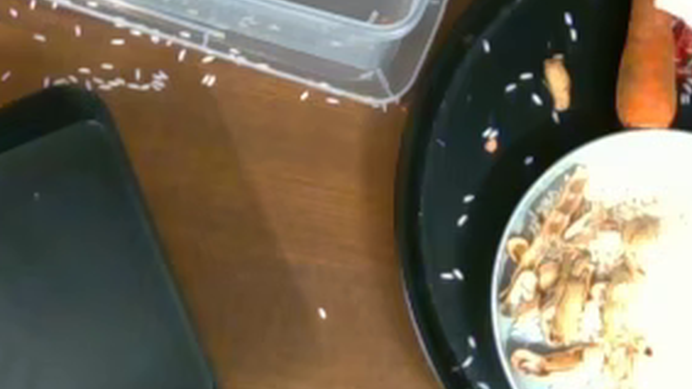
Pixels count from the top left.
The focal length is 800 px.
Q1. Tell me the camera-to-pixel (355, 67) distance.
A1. approx. 430 millimetres

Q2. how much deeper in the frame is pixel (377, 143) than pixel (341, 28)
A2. approx. 98 millimetres

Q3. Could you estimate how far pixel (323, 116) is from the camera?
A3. approx. 438 millimetres

